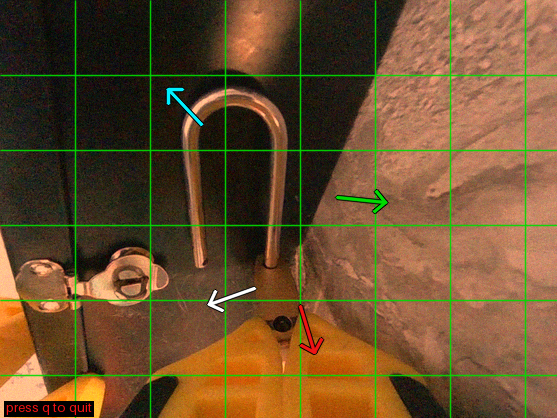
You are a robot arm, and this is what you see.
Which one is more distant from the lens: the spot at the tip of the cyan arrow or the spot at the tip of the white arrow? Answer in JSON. {"value": "spot at the tip of the white arrow"}
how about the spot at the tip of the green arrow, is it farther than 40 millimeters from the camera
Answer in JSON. {"value": true}
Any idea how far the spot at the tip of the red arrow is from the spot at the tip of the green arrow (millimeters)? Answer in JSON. {"value_mm": 39}
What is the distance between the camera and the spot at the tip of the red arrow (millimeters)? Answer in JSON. {"value_mm": 72}
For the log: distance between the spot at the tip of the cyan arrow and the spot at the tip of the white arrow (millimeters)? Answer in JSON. {"value_mm": 78}
